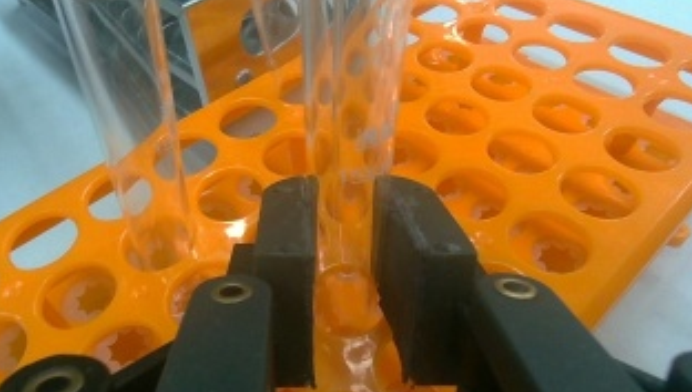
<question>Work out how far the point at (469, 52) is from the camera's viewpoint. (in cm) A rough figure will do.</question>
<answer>17 centimeters.</answer>
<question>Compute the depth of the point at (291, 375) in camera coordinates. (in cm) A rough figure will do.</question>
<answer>8 centimeters.</answer>
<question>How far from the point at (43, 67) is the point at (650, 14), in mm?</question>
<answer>338 millimeters.</answer>
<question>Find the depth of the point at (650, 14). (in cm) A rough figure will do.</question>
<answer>28 centimeters.</answer>
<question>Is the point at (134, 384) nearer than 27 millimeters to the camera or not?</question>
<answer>Nope.</answer>
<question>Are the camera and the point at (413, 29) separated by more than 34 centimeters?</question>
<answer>Nope.</answer>
